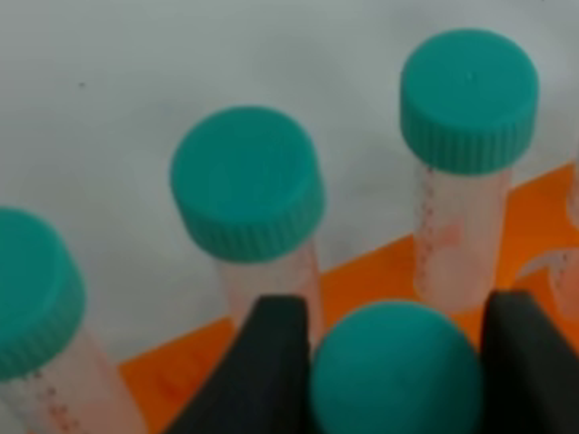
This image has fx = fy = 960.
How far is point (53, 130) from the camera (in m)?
0.286
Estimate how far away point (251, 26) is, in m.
0.309
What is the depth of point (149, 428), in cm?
16.2
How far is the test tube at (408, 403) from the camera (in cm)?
10.6
